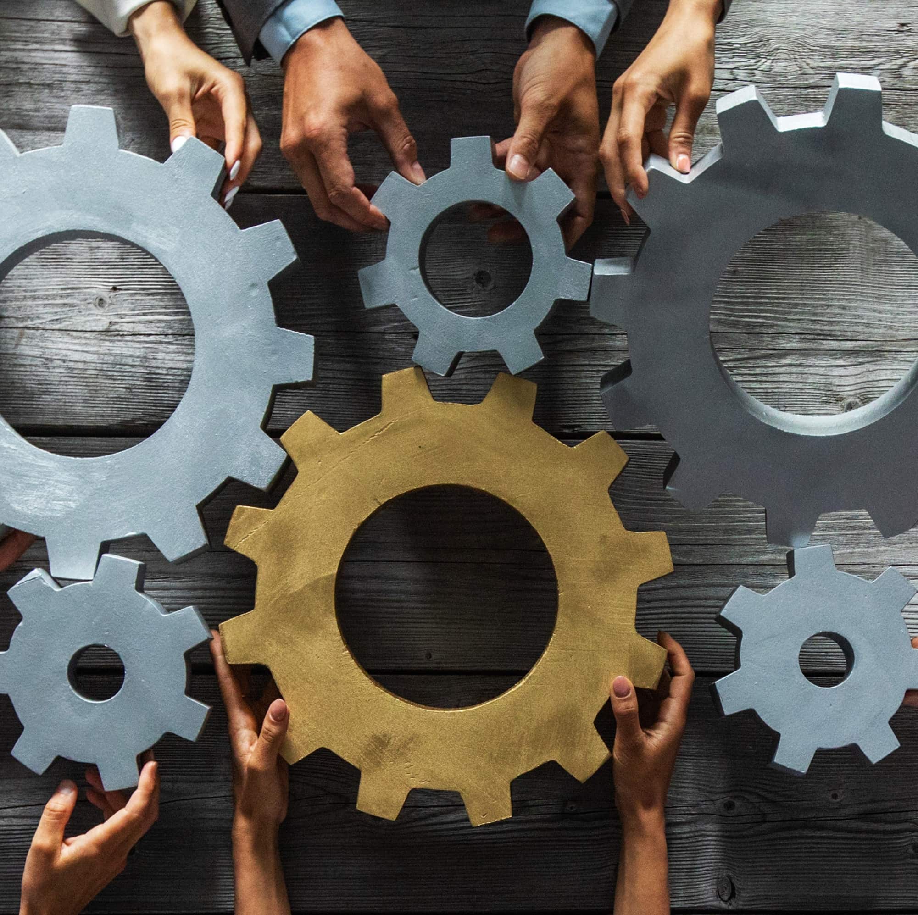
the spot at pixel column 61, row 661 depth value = 92 cm
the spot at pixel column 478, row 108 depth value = 107 cm
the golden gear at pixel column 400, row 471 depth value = 94 cm
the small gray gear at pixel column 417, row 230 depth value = 91 cm
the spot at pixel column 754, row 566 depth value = 107 cm
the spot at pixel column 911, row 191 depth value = 89 cm
